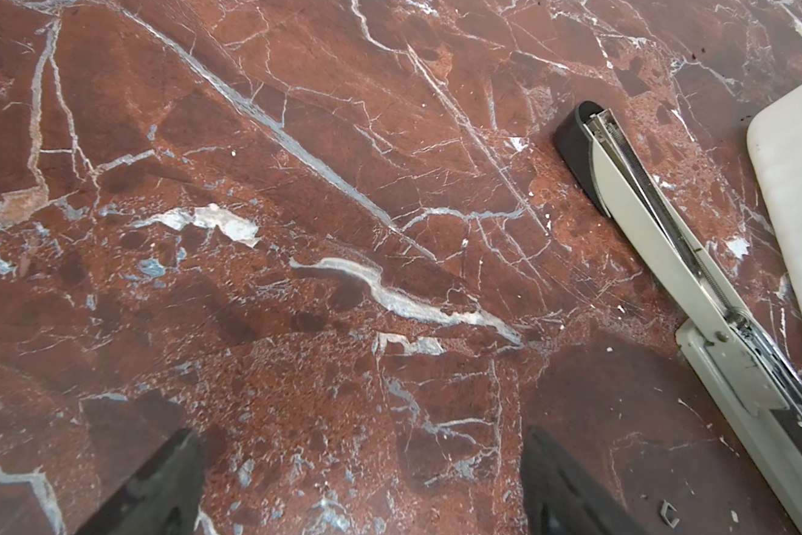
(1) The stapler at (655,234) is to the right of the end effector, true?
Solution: Yes.
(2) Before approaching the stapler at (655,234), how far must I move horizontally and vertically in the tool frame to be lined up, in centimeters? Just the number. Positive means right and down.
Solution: 17.2, 2.6
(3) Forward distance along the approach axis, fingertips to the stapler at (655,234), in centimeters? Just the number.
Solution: 14.3
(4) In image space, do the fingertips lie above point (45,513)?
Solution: Yes.
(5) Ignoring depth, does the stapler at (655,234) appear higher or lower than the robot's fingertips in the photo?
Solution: Higher.
